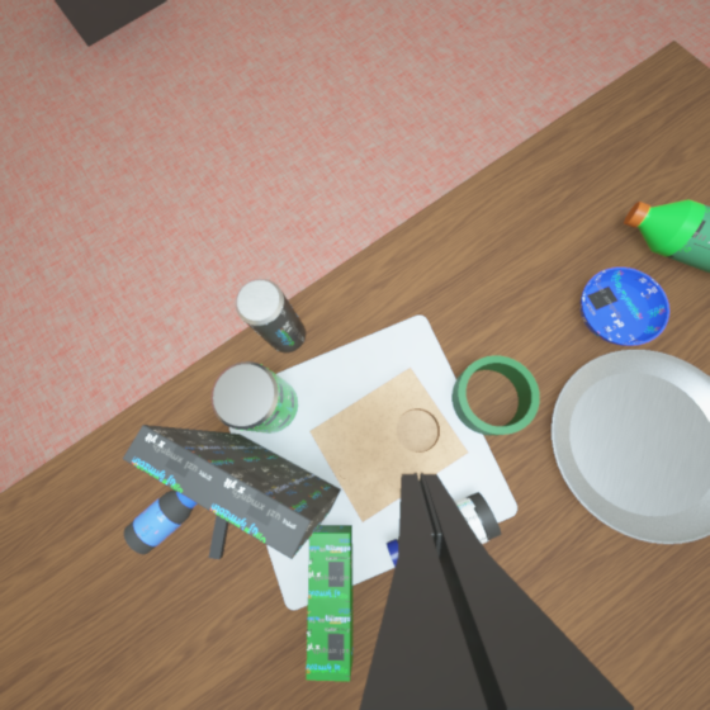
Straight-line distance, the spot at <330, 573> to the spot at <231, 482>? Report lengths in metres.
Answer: 0.21 m.
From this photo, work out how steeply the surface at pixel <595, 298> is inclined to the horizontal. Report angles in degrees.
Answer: 0 degrees.
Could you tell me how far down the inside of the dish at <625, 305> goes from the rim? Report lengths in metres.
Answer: 0.02 m.
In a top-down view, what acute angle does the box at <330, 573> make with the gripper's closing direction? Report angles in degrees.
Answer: 90 degrees.
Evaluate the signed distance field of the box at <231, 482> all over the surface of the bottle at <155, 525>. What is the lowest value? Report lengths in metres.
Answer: 0.05 m.
